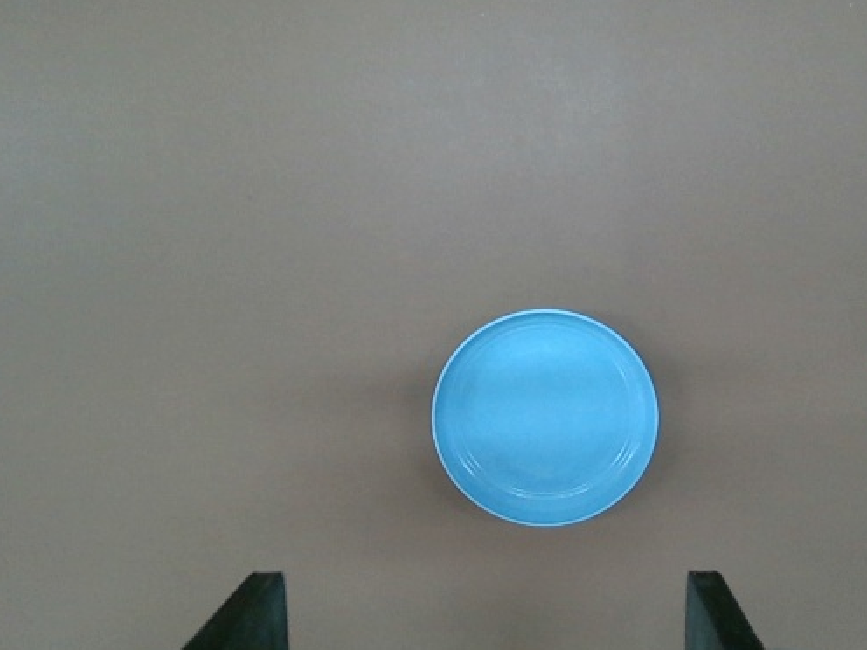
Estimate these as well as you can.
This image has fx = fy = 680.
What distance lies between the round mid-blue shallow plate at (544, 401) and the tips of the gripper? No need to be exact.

45cm.

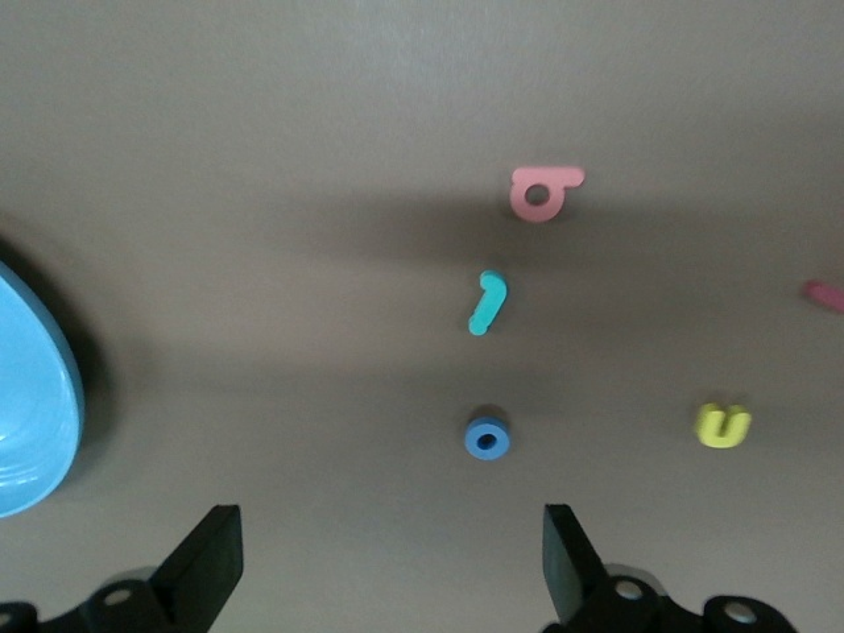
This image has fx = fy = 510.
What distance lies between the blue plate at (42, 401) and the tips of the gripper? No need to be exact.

25cm.

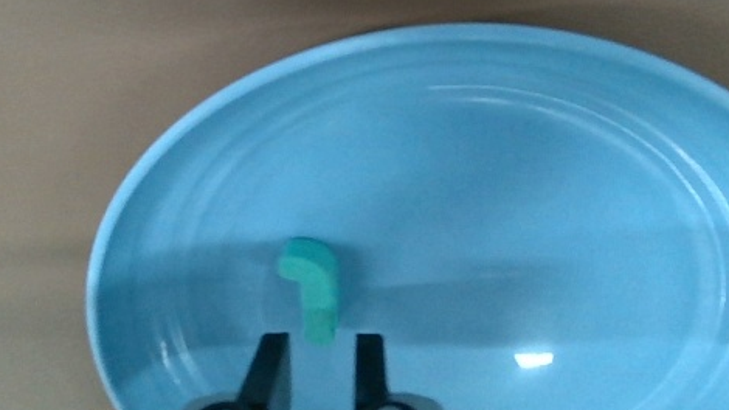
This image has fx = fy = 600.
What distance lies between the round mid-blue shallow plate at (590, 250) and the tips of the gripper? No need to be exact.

8cm.

